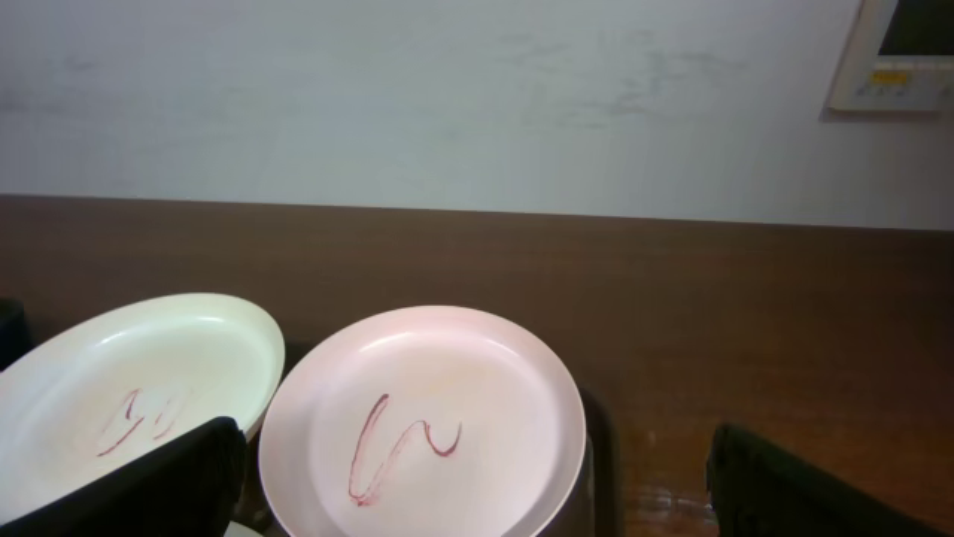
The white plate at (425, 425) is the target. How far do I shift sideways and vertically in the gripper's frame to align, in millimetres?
Left: 29 mm; down: 138 mm.
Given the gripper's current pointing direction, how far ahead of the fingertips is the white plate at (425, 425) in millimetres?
~154 mm.
